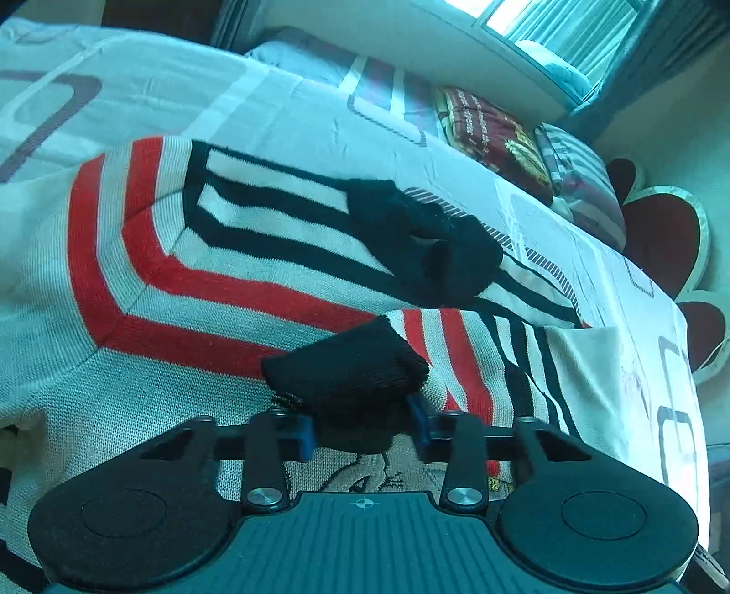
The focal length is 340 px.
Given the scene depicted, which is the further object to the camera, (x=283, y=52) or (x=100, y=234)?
(x=283, y=52)

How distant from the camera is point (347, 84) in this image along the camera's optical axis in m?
1.07

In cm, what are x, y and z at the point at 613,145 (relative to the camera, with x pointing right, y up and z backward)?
(154.6, 107.4, -147.2)

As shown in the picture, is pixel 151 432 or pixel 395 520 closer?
pixel 395 520

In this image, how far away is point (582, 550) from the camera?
0.131ft

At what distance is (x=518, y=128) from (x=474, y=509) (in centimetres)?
170.5

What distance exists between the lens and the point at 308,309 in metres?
0.18

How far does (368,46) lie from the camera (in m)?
1.31

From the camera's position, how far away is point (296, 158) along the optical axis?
0.26 metres

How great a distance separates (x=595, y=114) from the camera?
1.34m

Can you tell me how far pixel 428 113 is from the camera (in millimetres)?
1247

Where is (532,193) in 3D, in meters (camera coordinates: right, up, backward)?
(0.674, 0.500, -1.174)

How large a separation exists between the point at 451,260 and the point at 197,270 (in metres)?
0.19

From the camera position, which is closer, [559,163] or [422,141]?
[422,141]

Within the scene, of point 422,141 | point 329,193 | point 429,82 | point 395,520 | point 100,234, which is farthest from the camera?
point 429,82

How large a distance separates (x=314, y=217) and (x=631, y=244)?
1878 millimetres

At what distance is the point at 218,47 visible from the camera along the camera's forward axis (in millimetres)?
1158

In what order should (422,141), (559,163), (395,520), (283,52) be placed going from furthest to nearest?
1. (559,163)
2. (283,52)
3. (422,141)
4. (395,520)

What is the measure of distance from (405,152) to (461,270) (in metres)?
0.16

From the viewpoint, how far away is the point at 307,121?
0.29 m

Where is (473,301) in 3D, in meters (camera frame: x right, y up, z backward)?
(0.084, 0.014, -0.253)

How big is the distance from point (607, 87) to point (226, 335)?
7.157ft

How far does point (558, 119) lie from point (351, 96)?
1.87m
